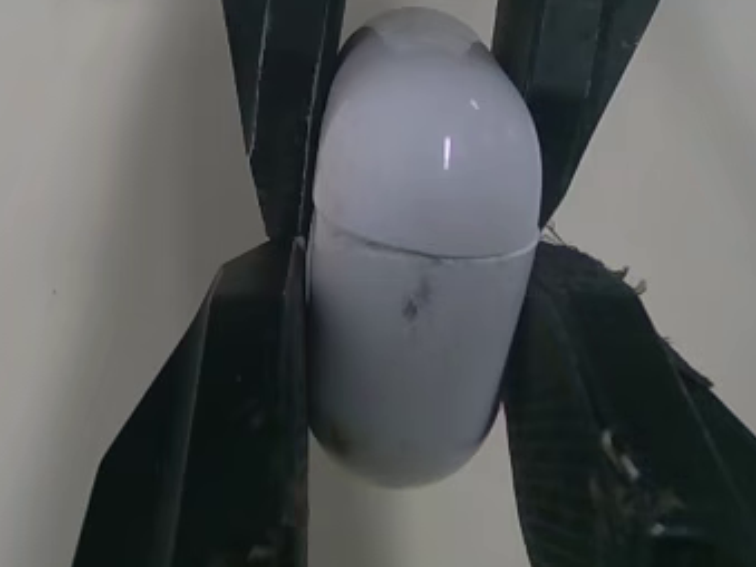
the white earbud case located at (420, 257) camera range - 2.8 inches.
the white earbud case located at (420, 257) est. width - 0.8 inches.
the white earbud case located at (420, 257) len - 1.9 inches.
